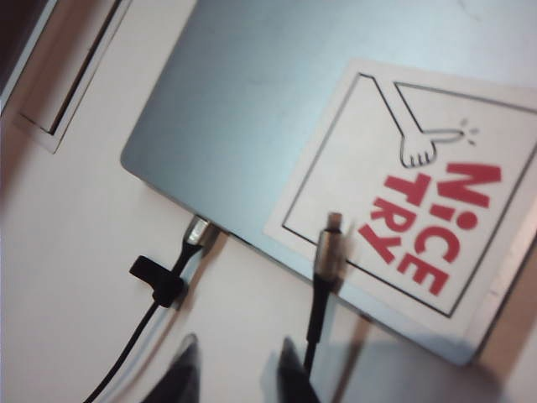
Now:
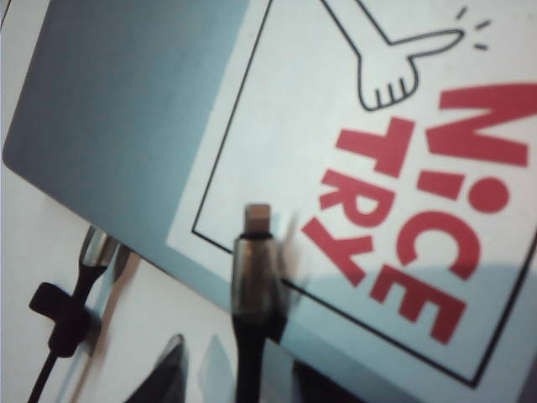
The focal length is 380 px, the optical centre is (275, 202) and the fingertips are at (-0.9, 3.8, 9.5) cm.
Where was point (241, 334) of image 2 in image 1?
[319, 286]
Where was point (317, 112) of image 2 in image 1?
[373, 163]
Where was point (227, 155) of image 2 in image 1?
[311, 181]
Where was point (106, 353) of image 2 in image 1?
[192, 308]
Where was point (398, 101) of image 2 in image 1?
[423, 164]
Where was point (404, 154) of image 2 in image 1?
[424, 193]
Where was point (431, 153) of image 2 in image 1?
[439, 195]
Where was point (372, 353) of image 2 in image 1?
[394, 300]
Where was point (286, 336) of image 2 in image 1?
[342, 290]
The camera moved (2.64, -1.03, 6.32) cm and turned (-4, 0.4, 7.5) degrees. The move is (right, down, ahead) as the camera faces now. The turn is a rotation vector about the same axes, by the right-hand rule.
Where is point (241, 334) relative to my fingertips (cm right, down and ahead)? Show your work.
Match in image 1: (319, 286)
Lens distortion: small
Corrected for the turn = (319, 286) rotated by (4, -0.4, -7.5) degrees = (325, 252)
Parallax in x = 325 − 241 = 84 px
Pixels from centre = 325 − 275 = 50 px
Depth = (focal length × move right − pixels from centre × move ahead) / parallax = (380 × 2.64 − 50 × 6.32) / 84 = (1003.2 − 316) / 84 = 687.2 / 84 = 8.2 cm
Right of the camera = (x − centre x) × depth / focal length = (241 − 275) × 8.2 / 380 = -0.7 cm
Down from the camera = (y − centre y) × depth / focal length = (334 − 202) × 8.2 / 380 = 2.8 cm
Offset = (right, down, depth) − fingertips = (-0.7, 2.8, 8.2) − (-0.9, 3.8, 9.5) = (0.2, -1.0, -1.3) cm
Between the fingers? maybe
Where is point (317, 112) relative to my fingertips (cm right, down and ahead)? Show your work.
Match in image 1: (373, 163)
Lens distortion: small
Corrected for the turn = (373, 163) rotated by (4, -0.4, -7.5) degrees = (364, 124)
Parallax in x = 364 − 317 = 47 px
Pixels from centre = 364 − 275 = 89 px
Depth = (focal length × move right − pixels from centre × move ahead) / parallax = (380 × 2.64 − 89 × 6.32) / 47 = (1003.2 − 562.48) / 47 = 440.72 / 47 = 9.4 cm
Right of the camera = (x − centre x) × depth / focal length = (317 − 275) × 9.4 / 380 = 1.0 cm
Down from the camera = (y − centre y) × depth / focal length = (112 − 202) × 9.4 / 380 = -2.2 cm
Offset = (right, down, depth) − fingertips = (1.0, -2.2, 9.4) − (-0.9, 3.8, 9.5) = (1.9, -6.0, -0.1) cm
Between the fingers? no
